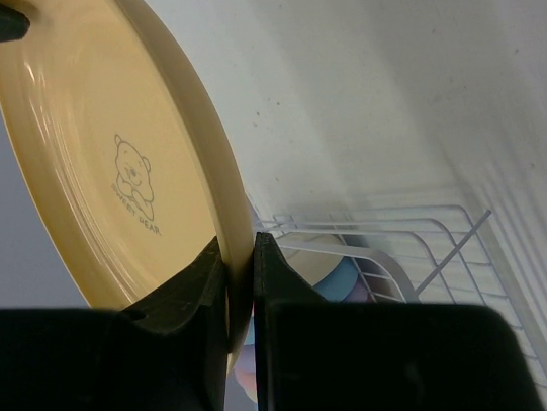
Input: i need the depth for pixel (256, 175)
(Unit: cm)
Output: 63.7 cm.
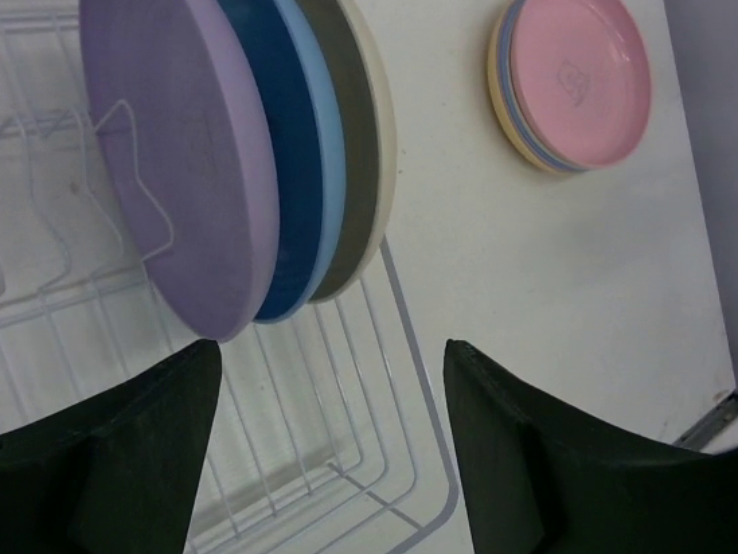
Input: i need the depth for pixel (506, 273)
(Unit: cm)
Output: 54.7 cm.
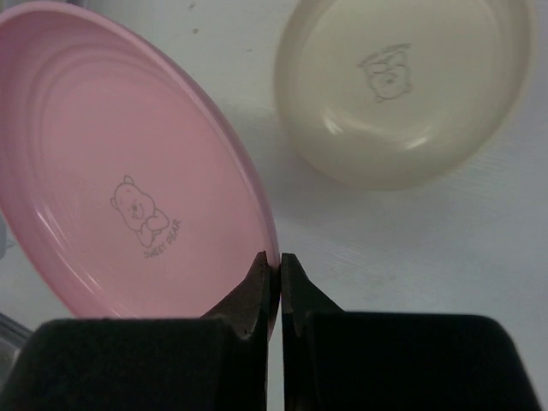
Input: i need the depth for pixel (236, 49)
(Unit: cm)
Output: 36.2 cm.
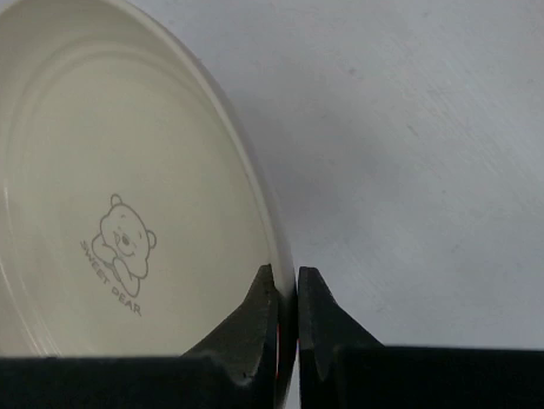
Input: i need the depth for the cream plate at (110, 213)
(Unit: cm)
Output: 19.8 cm.
